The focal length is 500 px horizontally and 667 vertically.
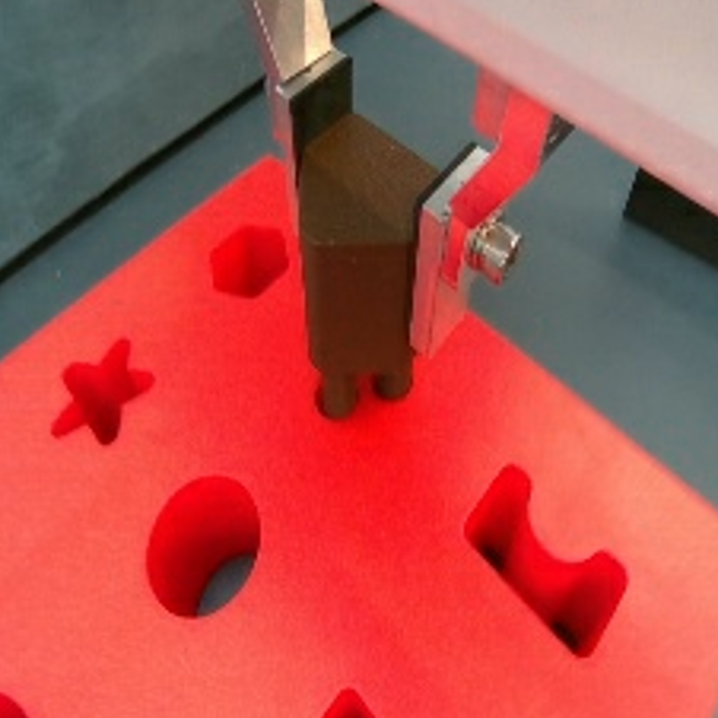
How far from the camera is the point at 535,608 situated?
16.3 centimetres

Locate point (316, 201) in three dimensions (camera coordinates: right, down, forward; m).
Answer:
(-0.011, -0.029, 0.123)

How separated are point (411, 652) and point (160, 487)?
8.9 centimetres

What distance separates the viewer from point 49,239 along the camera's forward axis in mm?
306

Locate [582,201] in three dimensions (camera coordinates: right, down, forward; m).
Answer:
(0.131, -0.069, 0.292)

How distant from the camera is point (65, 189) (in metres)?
0.302

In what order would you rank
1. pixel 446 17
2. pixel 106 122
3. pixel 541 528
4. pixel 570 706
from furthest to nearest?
pixel 106 122
pixel 541 528
pixel 570 706
pixel 446 17

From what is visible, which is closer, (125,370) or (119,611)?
(119,611)

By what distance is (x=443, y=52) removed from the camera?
38.4 cm

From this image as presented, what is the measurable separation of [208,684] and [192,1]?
337mm

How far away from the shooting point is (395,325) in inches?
5.25

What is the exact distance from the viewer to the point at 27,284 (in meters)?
0.287

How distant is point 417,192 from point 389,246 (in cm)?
1.6

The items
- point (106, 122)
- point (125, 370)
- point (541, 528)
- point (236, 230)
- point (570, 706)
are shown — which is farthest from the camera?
point (106, 122)

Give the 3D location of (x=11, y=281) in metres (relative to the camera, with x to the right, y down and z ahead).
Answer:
(-0.209, -0.035, 0.290)

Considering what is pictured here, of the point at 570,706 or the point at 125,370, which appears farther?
the point at 125,370

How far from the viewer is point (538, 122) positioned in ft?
0.301

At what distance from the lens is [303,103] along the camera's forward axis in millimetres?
127

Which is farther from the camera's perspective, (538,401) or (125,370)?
(125,370)

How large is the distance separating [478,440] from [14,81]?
310 mm

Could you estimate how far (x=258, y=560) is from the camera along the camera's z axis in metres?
0.147

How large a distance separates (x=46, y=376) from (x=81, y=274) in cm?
11.9

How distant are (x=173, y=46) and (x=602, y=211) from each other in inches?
11.31
